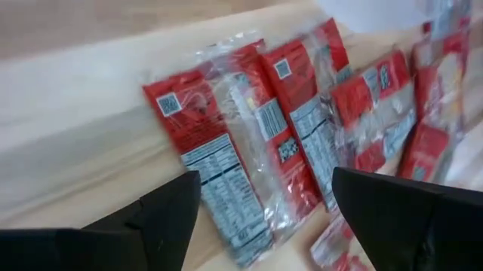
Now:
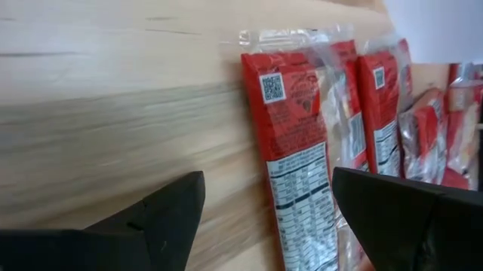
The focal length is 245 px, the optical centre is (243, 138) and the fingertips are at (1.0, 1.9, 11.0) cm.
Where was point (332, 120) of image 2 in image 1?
[233, 114]
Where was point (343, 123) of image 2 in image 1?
[246, 115]
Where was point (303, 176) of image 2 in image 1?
[212, 161]
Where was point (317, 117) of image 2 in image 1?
[214, 116]
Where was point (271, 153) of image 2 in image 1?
[182, 149]
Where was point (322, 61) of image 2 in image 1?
[218, 70]
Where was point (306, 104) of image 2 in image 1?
[201, 109]
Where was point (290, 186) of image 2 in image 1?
[203, 169]
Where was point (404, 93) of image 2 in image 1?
[326, 72]
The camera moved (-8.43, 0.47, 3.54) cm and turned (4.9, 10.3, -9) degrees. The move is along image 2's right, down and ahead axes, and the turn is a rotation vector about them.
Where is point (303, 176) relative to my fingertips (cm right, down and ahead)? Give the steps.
In image 1: (212, 161)
Lens distortion: small
Corrected for the turn = (212, 161) rotated by (-4.9, -10.3, 9) degrees = (160, 175)
Disparity in x = 160 - 303 = -143 px
Pixels from centre = 160 - 243 = -83 px
Depth = (focal length * move right - pixels from centre * move ahead) / disparity = (245 * (-8.43) - (-83) * 3.54) / (-143) = (-2065.35 - (-293.82)) / (-143) = -1771.53 / (-143) = 12.4 cm
Right of the camera = (x - centre x) * depth / focal length = (303 - 243) * 12.4 / 245 = 3.0 cm
Down from the camera = (y - centre y) * depth / focal length = (176 - 138) * 12.4 / 245 = 1.9 cm
From the fingertips = (right, down, depth) - fingertips = (3.0, 1.9, 12.4) - (1.0, 1.9, 11.0) = (2.0, 0.0, 1.4) cm
Would the fingertips close on that exact spot? maybe
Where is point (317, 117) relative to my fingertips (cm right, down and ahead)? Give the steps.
In image 1: (214, 116)
Lens distortion: small
Corrected for the turn = (214, 116) rotated by (-4.9, -10.3, 9) degrees = (171, 129)
Disparity in x = 171 - 317 = -146 px
Pixels from centre = 171 - 243 = -72 px
Depth = (focal length * move right - pixels from centre * move ahead) / disparity = (245 * (-8.43) - (-72) * 3.54) / (-146) = (-2065.35 - (-254.88)) / (-146) = -1810.47 / (-146) = 12.4 cm
Right of the camera = (x - centre x) * depth / focal length = (317 - 243) * 12.4 / 245 = 3.7 cm
Down from the camera = (y - centre y) * depth / focal length = (117 - 138) * 12.4 / 245 = -1.1 cm
From the fingertips = (right, down, depth) - fingertips = (3.7, -1.1, 12.4) - (1.0, 1.9, 11.0) = (2.7, -3.0, 1.4) cm
Would the fingertips close on that exact spot? no
